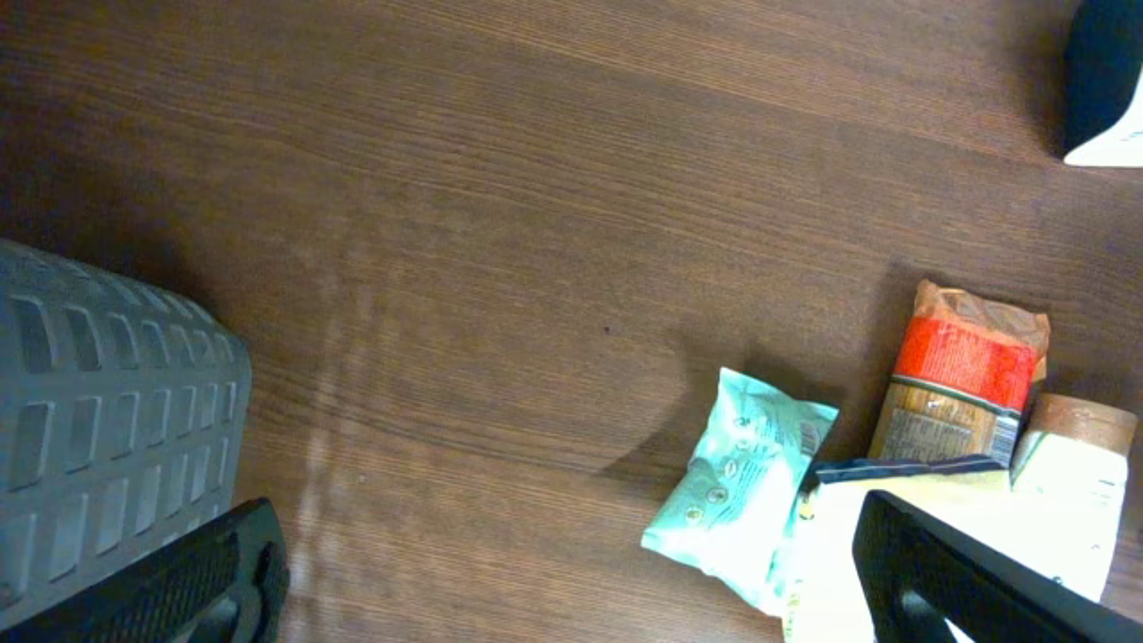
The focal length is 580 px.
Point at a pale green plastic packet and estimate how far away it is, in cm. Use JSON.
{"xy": [720, 529], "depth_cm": 33.2}
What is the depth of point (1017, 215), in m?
0.399
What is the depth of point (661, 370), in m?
0.380
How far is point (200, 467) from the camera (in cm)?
30.4
